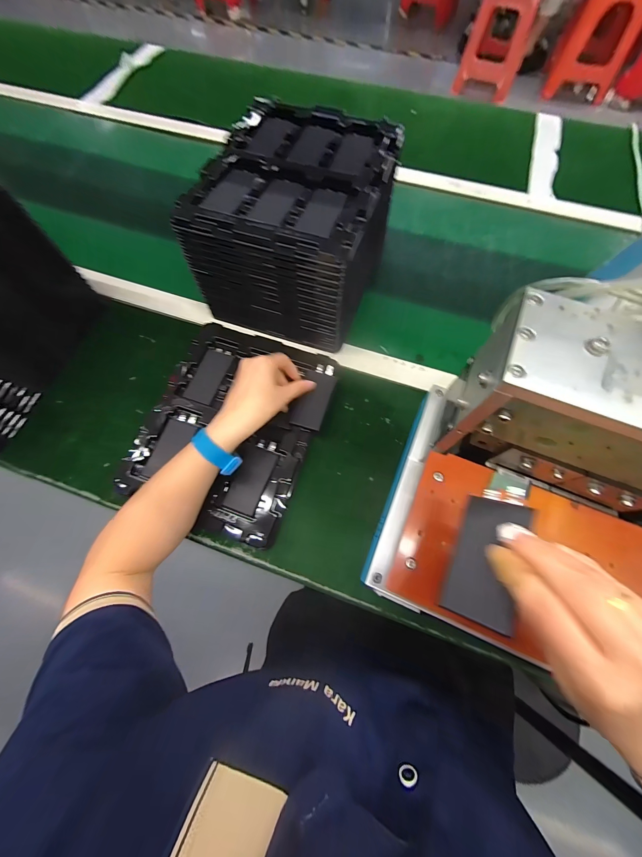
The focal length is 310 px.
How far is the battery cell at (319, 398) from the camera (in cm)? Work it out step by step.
Opposite edges: (329, 364), (304, 430)
Physical size: about 9.8 cm
Apparent size = sqrt((329 - 304)^2 + (430 - 364)^2) = 71 px
Depth = focal length * physical size / apparent size = 310 * 9.8 / 71 = 42.8 cm
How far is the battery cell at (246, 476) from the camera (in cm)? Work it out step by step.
Opposite edges: (262, 448), (236, 514)
Physical size: about 9.2 cm
Apparent size = sqrt((262 - 236)^2 + (514 - 448)^2) = 71 px
Depth = focal length * physical size / apparent size = 310 * 9.2 / 71 = 40.2 cm
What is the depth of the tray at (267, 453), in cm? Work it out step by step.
Opposite edges: (273, 340), (194, 533)
Physical size: about 28.5 cm
Apparent size = sqrt((273 - 194)^2 + (533 - 340)^2) = 209 px
Depth = focal length * physical size / apparent size = 310 * 28.5 / 209 = 42.3 cm
